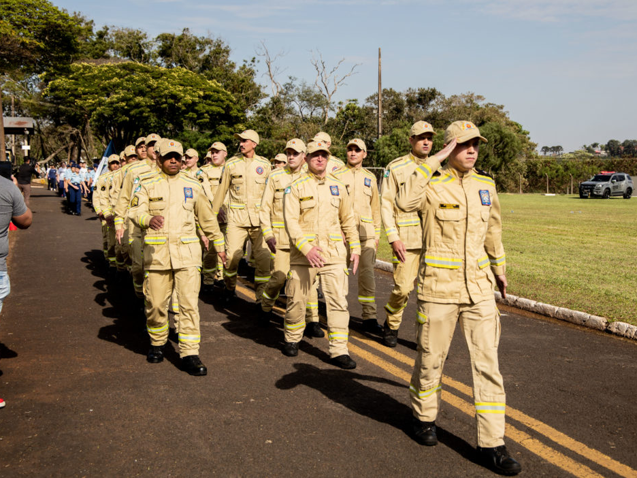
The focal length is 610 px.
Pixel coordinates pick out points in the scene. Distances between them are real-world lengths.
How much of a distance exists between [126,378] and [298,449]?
225cm

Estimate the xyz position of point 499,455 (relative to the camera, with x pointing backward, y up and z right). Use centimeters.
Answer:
(-394, -139, 116)

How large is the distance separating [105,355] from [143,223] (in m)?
1.58

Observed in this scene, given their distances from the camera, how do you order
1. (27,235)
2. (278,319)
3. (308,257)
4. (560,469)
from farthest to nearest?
(27,235)
(278,319)
(308,257)
(560,469)

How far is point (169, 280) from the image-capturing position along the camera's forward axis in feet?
20.1

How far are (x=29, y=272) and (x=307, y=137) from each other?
42608 millimetres

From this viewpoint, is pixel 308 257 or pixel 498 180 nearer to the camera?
pixel 308 257

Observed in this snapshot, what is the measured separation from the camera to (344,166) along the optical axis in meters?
8.04

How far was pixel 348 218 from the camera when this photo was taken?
6742 mm

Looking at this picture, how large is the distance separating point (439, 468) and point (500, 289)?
1393 millimetres

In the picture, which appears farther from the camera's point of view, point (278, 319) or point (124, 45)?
point (124, 45)

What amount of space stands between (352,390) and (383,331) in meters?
1.81

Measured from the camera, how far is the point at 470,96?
65353 mm

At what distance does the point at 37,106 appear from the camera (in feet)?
186

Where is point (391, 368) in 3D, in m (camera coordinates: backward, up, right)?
(-6.00, -1.27, 0.72)

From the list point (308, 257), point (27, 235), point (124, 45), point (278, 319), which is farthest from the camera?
point (124, 45)

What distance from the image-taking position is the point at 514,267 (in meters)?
11.6

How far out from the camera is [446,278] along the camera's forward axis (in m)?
4.24

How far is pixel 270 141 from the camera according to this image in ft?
158

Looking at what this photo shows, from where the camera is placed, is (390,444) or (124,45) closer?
(390,444)

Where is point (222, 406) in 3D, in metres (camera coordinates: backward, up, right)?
(-5.00, -1.37, -0.78)

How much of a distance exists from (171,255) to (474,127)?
3195 mm

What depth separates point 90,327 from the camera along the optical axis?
7.65 m
